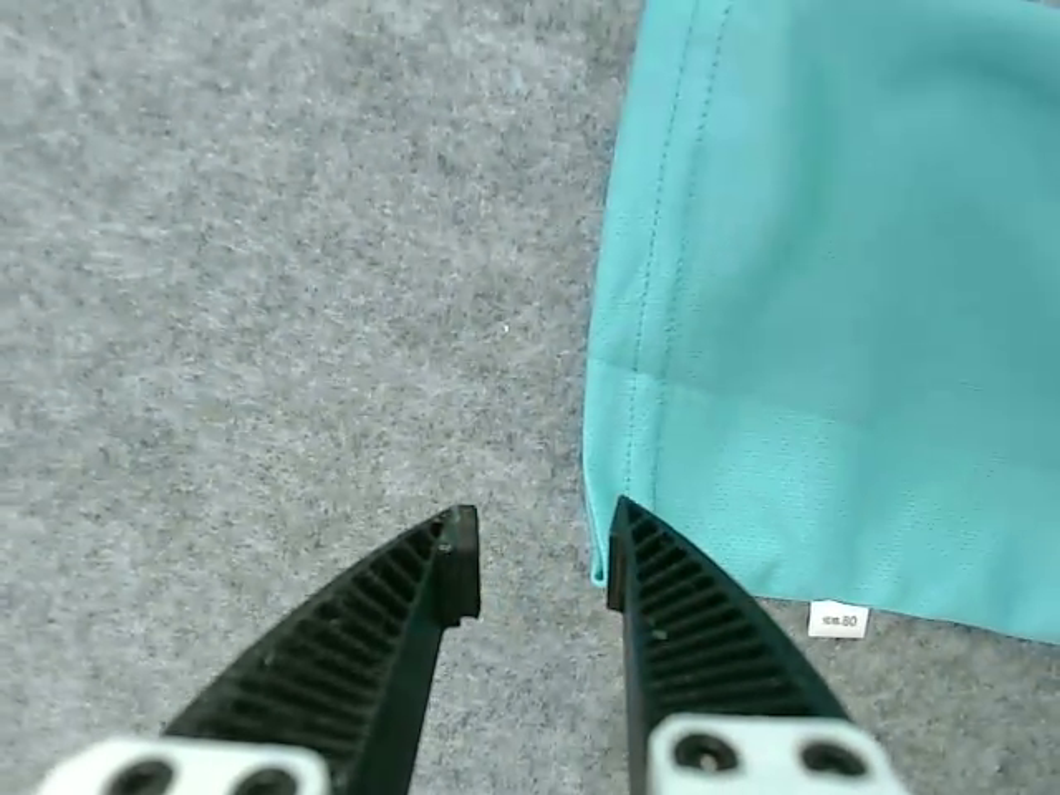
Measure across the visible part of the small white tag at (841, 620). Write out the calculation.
True size: about 1.6 cm
Edge pixels: (808, 618), (867, 622)
Apparent size = sqrt((867 - 808)^2 + (622 - 618)^2) = 59 px
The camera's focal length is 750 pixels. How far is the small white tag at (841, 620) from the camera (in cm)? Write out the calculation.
Depth = focal length * true size / apparent size = 750 * 1.6 / 59 = 20.3 cm
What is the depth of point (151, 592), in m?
0.21
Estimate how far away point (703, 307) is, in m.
0.17
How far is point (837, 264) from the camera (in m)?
0.17
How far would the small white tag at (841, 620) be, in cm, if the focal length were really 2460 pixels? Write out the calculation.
Depth = focal length * true size / apparent size = 2460 * 1.6 / 59 = 66.7 cm
